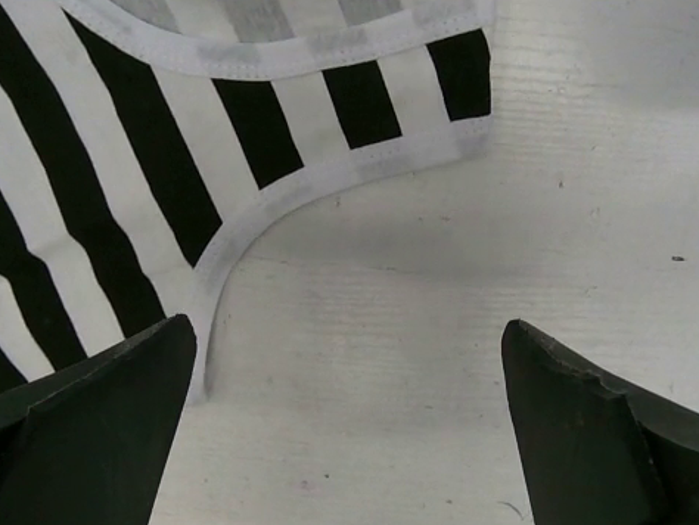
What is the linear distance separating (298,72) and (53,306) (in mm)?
144

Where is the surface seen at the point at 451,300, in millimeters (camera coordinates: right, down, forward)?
(40, 15, 223)

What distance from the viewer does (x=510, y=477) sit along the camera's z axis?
237 millimetres

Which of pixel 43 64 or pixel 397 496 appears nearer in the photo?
pixel 43 64

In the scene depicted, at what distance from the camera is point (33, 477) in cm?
8.1

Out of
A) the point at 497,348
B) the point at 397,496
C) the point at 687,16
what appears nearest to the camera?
the point at 687,16

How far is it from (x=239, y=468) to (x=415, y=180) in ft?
0.484

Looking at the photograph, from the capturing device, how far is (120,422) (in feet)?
0.356

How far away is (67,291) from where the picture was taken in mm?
246

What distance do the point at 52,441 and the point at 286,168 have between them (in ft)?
0.491

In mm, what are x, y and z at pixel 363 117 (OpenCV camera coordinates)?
(5, -53, 212)

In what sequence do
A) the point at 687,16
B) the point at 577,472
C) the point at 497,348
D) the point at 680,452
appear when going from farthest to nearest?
the point at 497,348 > the point at 687,16 > the point at 577,472 > the point at 680,452

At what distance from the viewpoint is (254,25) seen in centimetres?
21.0

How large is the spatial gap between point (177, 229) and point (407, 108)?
4.01 inches

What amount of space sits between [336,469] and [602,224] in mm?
148

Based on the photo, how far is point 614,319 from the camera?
21.5cm

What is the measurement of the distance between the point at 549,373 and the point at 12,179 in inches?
8.83

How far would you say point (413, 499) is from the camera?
246mm

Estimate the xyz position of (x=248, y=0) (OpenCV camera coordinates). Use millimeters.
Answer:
(-36, -94, 209)

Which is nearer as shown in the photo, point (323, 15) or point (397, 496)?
point (323, 15)

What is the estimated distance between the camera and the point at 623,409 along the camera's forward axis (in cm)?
8.5

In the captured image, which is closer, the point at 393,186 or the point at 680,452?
the point at 680,452

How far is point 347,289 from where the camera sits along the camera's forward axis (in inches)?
9.00
